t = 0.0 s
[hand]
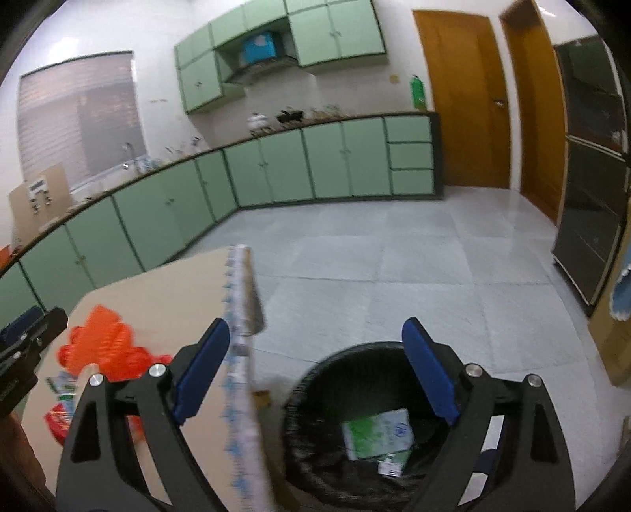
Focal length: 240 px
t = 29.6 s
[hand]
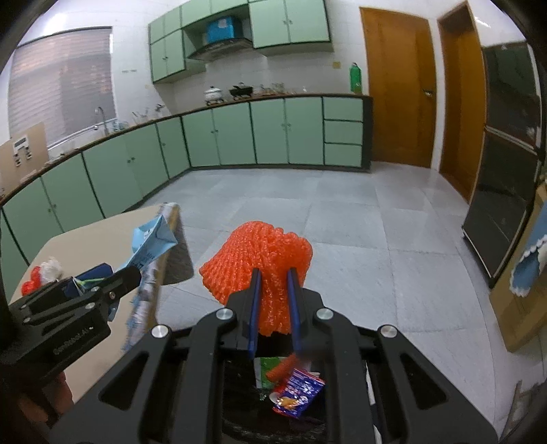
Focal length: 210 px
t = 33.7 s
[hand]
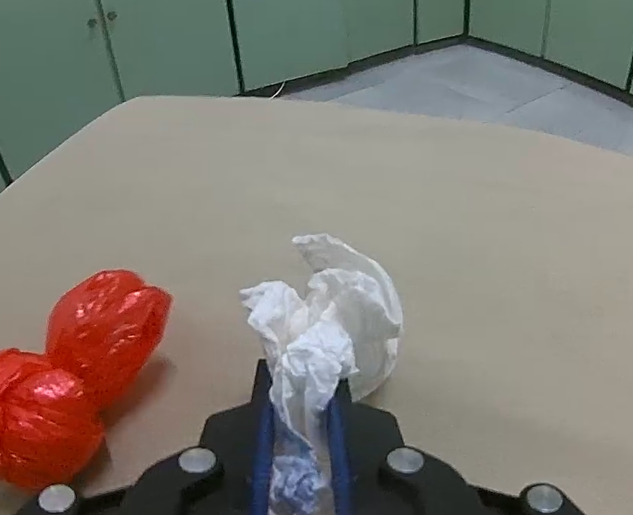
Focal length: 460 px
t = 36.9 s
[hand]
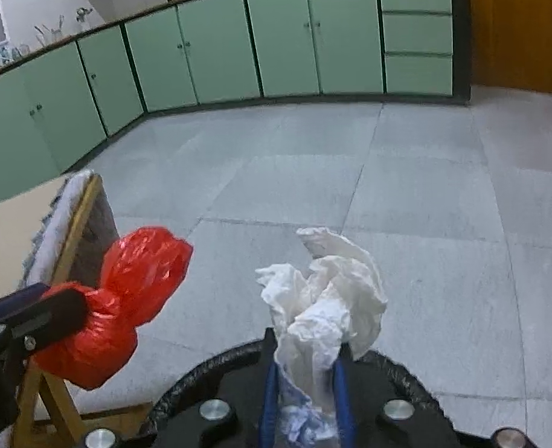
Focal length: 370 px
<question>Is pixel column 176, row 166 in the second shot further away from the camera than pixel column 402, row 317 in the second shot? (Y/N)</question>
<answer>Y</answer>
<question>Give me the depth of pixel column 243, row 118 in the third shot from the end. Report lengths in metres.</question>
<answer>1.92 metres</answer>
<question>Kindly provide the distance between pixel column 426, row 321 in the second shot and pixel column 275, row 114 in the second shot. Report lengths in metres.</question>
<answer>1.97 metres</answer>
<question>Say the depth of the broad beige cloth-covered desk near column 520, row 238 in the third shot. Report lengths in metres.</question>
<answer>0.22 metres</answer>
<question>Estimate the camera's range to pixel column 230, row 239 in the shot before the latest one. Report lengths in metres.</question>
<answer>0.23 metres</answer>
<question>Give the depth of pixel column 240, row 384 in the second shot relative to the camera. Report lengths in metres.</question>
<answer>0.42 metres</answer>
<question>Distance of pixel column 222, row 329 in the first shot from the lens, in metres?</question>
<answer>0.10 metres</answer>
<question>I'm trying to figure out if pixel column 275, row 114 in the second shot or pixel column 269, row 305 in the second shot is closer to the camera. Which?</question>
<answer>pixel column 269, row 305 in the second shot</answer>
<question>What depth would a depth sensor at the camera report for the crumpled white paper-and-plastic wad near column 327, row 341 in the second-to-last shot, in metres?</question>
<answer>0.12 metres</answer>
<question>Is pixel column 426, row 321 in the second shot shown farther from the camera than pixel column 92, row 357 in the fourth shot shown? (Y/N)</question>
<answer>Y</answer>
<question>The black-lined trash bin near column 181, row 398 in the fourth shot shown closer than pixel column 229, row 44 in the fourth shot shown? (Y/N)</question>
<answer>Y</answer>
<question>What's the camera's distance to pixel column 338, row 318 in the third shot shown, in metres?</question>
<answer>0.13 metres</answer>
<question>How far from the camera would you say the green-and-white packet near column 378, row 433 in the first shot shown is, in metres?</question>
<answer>0.48 metres</answer>
